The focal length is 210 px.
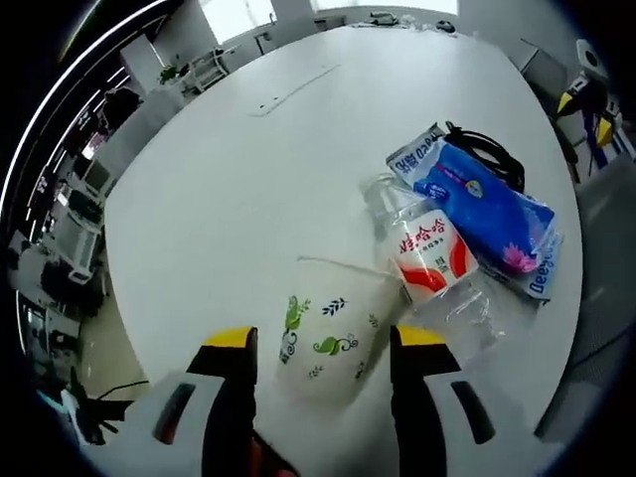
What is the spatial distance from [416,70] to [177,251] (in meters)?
0.59

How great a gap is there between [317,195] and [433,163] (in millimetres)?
120

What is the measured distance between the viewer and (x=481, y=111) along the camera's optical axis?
0.24 metres

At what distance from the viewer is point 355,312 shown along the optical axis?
0.333 ft

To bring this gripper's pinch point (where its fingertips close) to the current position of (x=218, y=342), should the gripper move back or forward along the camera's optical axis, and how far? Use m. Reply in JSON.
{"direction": "back", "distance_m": 0.039}

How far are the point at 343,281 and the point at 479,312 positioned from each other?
0.13m

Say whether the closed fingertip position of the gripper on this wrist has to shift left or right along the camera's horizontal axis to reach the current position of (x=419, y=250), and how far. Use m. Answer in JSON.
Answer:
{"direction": "right", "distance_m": 0.059}

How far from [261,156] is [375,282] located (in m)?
0.24

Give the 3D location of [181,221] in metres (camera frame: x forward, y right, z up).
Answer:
(0.251, -0.206, 0.022)

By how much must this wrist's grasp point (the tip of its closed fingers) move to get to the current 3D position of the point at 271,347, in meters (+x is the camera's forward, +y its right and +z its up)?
(0.030, -0.041, -0.042)

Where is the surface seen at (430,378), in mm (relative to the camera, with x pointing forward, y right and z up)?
(61, 42, -56)

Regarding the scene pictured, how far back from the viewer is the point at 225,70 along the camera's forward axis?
2.08m

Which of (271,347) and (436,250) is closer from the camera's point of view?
(436,250)

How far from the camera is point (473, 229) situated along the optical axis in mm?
133

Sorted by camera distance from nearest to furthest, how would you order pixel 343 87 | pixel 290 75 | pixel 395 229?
pixel 395 229 → pixel 343 87 → pixel 290 75

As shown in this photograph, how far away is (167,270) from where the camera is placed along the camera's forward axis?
217 mm

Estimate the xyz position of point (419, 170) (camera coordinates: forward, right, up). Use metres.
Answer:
(0.164, 0.083, 0.058)

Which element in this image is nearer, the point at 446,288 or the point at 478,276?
the point at 446,288

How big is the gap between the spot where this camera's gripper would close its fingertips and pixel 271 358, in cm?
7.0

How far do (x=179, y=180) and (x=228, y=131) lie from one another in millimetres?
131

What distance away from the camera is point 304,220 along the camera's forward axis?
0.20m

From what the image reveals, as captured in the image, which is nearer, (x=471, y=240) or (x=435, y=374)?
(x=435, y=374)

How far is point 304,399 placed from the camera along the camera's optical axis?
129 millimetres

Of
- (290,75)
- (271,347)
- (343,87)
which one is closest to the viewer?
(271,347)

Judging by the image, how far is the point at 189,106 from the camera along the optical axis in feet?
1.87

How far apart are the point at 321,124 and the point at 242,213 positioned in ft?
0.56

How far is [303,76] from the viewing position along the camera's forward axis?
406 millimetres
